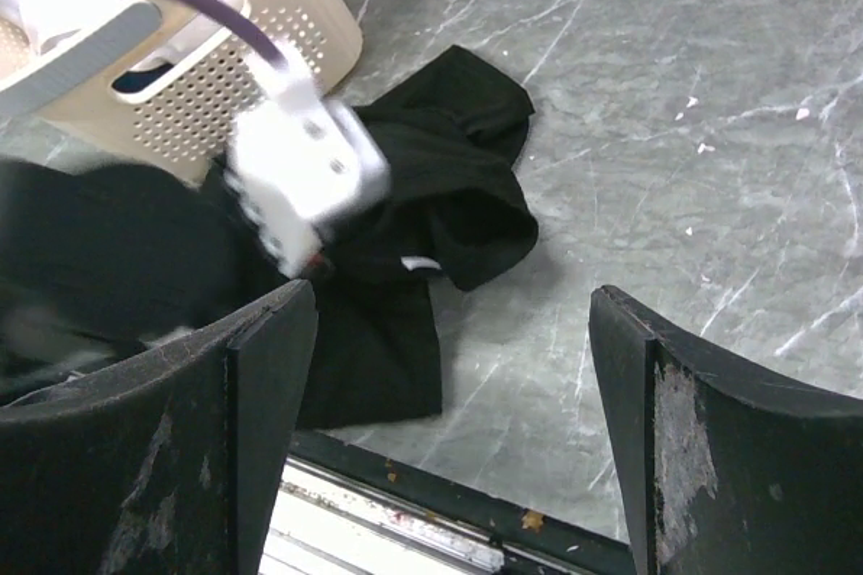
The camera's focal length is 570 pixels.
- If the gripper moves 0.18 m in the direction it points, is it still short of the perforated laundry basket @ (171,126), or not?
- yes
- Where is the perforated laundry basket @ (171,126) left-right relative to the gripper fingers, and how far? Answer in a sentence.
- Taken left-right from the claw, the perforated laundry basket @ (171,126) is located 0.241 m left.
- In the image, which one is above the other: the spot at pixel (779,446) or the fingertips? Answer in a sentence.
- In the image, the fingertips are above the spot at pixel (779,446).
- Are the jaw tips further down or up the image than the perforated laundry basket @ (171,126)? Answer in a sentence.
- The jaw tips are further down in the image.
